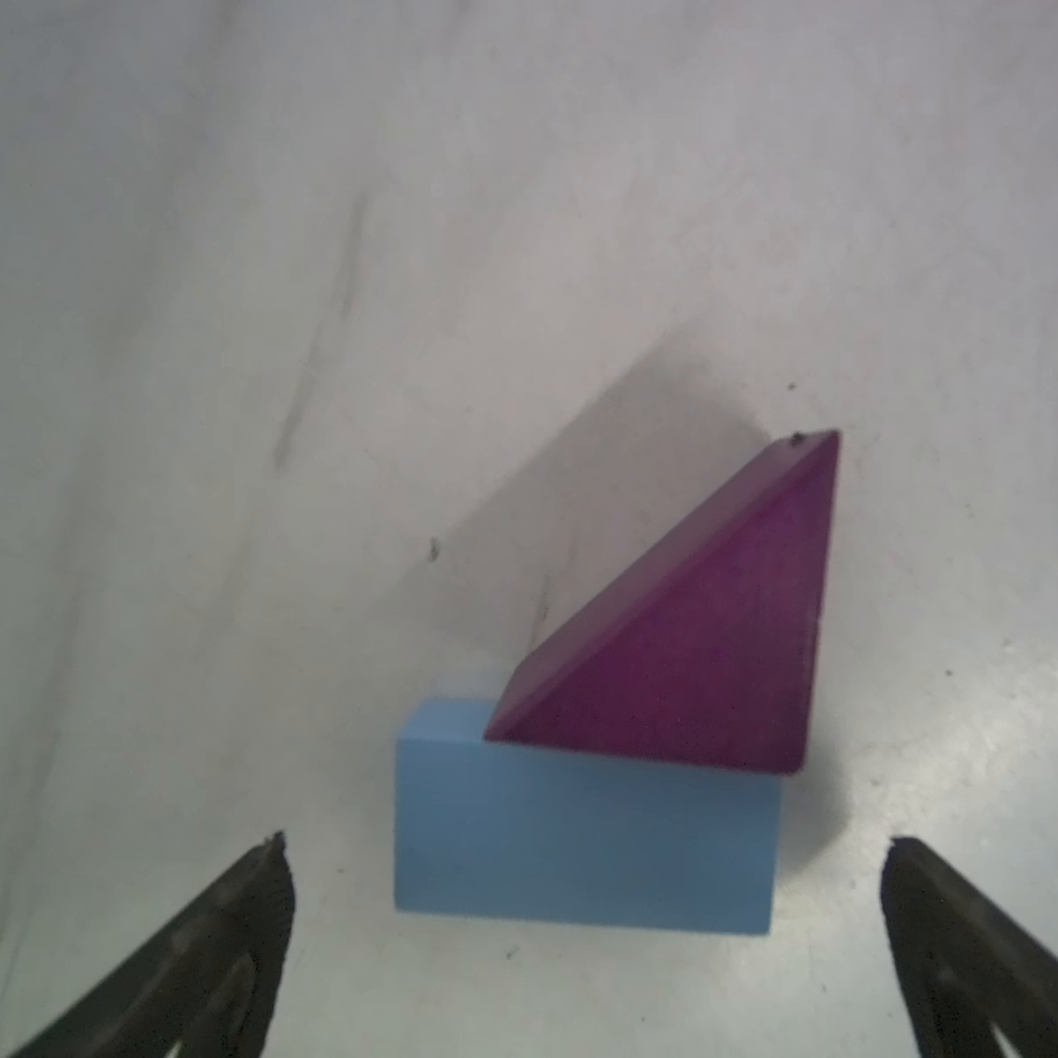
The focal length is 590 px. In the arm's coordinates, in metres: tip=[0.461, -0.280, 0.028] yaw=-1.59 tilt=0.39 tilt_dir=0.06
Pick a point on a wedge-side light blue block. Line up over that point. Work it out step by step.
Wedge-side light blue block: pixel (521, 860)
Going straight down, the gripper lands at: (561, 863)
Error right in the image ~ -0.006 m
Error up in the image ~ 0.005 m
Image right, in the arm's axes = (cos(yaw), sin(yaw)) = (cos(-1.59), sin(-1.59)) = (-0.019, -1.000)
Image up, in the arm's axes = (-sin(yaw), cos(yaw)) = (1.000, -0.019)
Move = error right * image right + error up * image up = -0.006 * (-0.019, -1.000) + 0.005 * (1.000, -0.019) = (0.005, 0.006) m
New position = tip + move = (0.461, -0.280) + (0.005, 0.006) = (0.466, -0.274) m
Distance to move = sqrt(0.005**2 + 0.006**2) = 0.008 m
Lined up already (within 0.02 m)? 0.008 < 0.02, so yes
